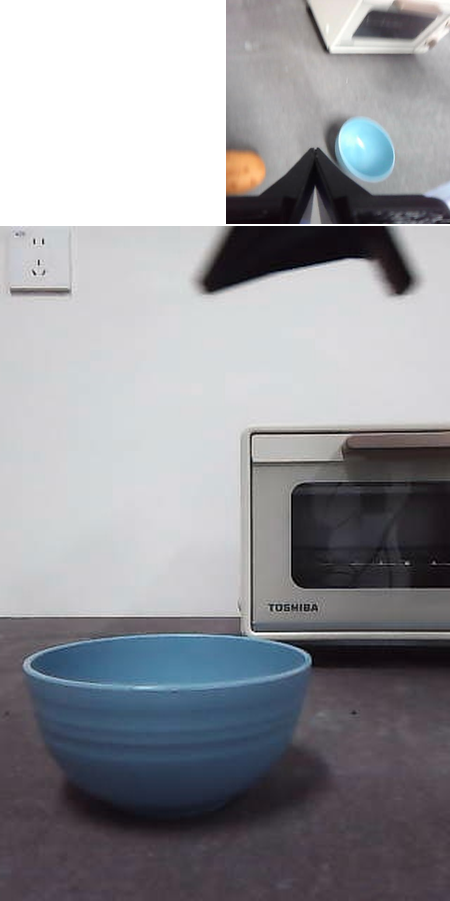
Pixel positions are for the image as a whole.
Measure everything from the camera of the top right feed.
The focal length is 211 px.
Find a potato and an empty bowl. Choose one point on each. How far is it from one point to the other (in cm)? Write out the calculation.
Potato: pixel (230, 172), depth ≈ 29.4 cm
Empty bowl: pixel (365, 148), depth ≈ 44.9 cm
Gap in the image plane ≈ 22.4 cm
Depth gap = 44.9 − 29.4 = 15.5 cm
Total distance = √(gap in the image plane² + depth gap²) = √(22.4² + 15.5²) = 27.2 cm
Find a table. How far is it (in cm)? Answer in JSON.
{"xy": [255, 93], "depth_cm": 42.8}
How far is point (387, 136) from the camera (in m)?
0.425
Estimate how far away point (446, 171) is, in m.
0.513
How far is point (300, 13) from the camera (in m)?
0.587
